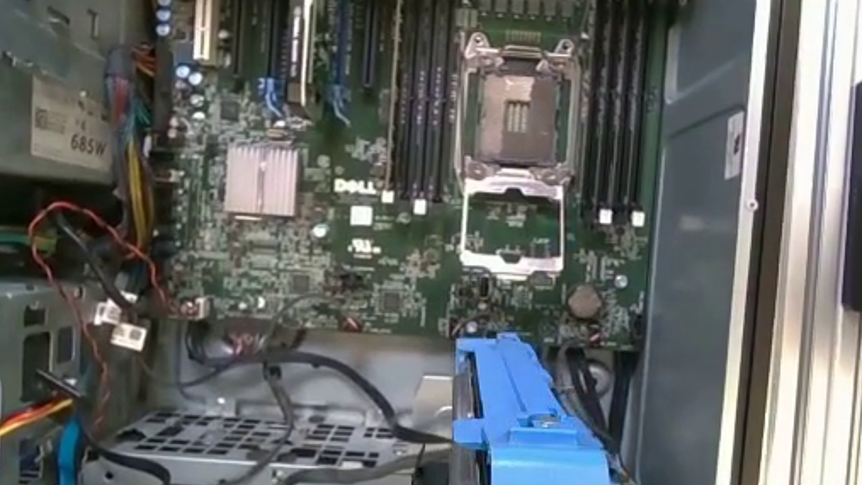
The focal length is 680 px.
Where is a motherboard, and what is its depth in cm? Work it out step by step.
Pixel: (412, 63)
Edge pixels: (160, 78), (661, 111)
Span in pixels = √((661 − 160)² + (111 − 78)²) = 502 px
True span ≈ 31.9 cm
Distance from the camera = focal length × true span / span in pixels = 680 × 31.9 / 502 = 43.2 cm
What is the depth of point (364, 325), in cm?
44.0
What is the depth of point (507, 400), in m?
0.140
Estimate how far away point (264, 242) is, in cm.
43.5
